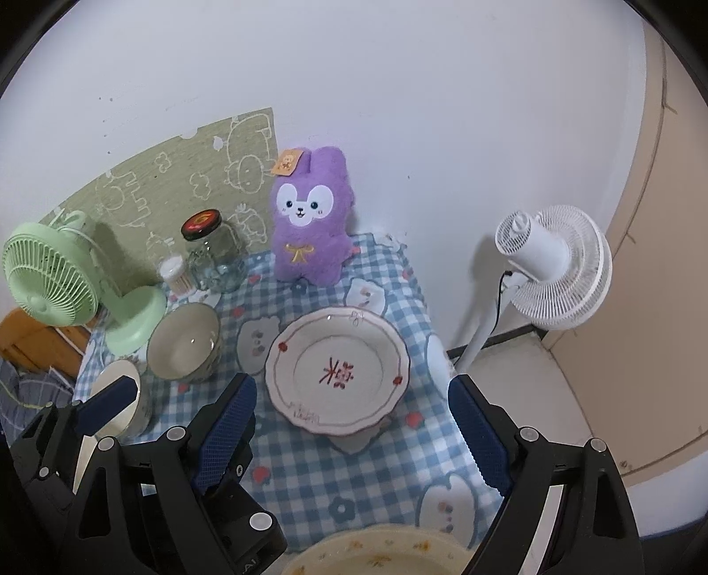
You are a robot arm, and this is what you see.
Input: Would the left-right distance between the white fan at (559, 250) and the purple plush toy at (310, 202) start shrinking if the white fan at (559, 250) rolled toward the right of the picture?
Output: no
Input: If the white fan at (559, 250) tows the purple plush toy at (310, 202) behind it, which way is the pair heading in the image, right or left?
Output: right
